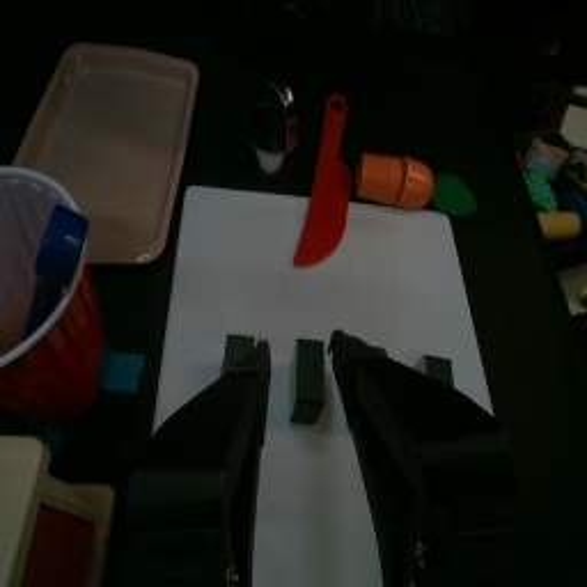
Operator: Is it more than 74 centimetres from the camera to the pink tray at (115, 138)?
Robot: No.
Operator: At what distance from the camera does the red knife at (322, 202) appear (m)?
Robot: 0.337 metres.
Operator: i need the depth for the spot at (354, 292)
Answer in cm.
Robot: 30.6 centimetres.
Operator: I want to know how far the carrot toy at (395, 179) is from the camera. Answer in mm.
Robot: 332 millimetres.
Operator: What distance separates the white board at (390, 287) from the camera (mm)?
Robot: 312 millimetres.
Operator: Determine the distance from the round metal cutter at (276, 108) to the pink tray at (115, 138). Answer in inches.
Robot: 6.4 inches.
